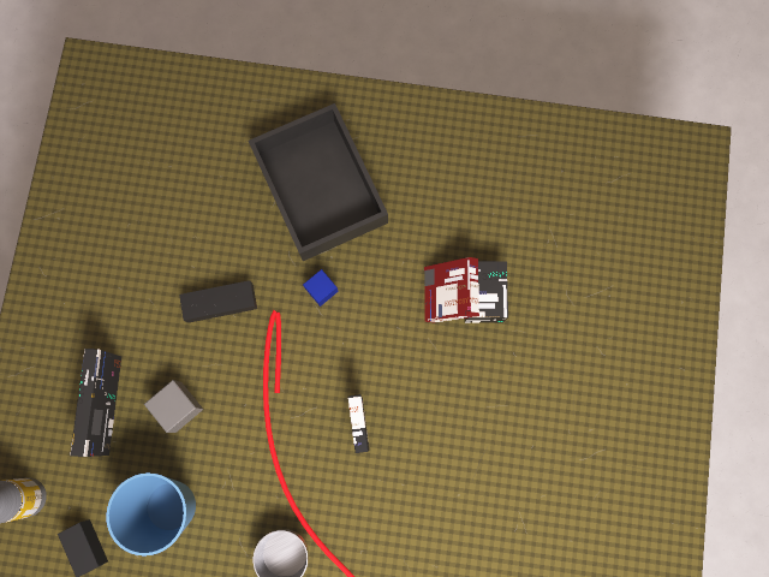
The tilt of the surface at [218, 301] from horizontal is 0°.
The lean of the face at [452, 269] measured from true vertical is 43°.
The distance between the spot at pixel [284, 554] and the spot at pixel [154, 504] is 176 mm.
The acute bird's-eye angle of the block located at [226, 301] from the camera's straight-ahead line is 78°.
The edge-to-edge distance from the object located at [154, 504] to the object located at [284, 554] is 86 mm.
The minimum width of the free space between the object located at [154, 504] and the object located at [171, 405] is 53 mm.
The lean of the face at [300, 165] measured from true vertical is 90°.
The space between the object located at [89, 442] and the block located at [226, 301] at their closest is 95 mm.
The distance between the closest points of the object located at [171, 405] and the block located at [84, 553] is 148 mm.
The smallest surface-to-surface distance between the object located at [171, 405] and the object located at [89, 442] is 49 mm.
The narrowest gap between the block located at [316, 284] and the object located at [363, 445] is 129 mm.
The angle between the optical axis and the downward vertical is 11°.
